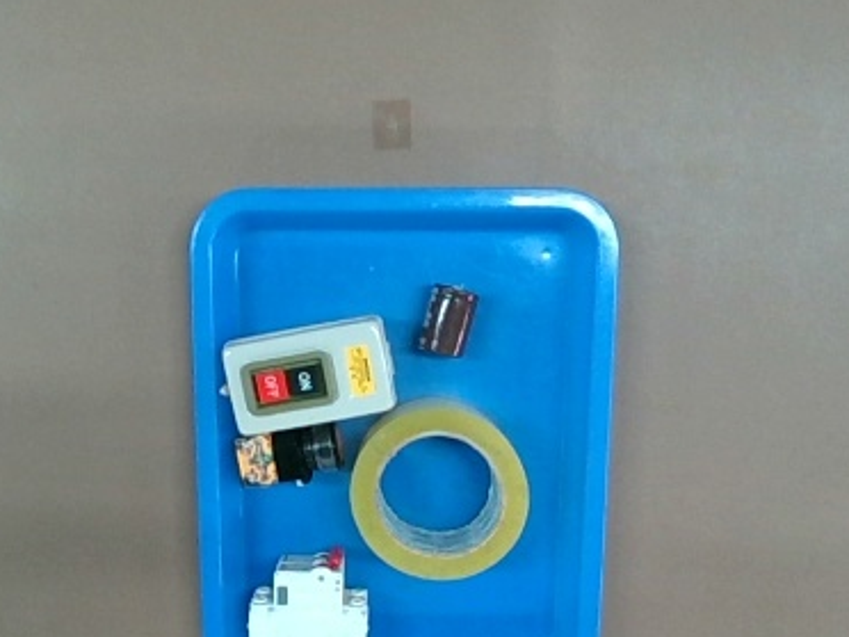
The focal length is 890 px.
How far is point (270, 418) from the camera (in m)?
0.54
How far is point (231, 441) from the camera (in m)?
0.57
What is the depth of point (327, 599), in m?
0.58
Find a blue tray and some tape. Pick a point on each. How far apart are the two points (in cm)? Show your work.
Blue tray: pixel (286, 259), depth ≈ 57.4 cm
Tape: pixel (423, 553), depth ≈ 56.2 cm
Gap in the image plane ≈ 20.9 cm
Depth gap = 57.4 - 56.2 = 1.2 cm
Total distance = √(gap in the image plane² + depth gap²) = √(20.9² + 1.2²) = 20.9 cm
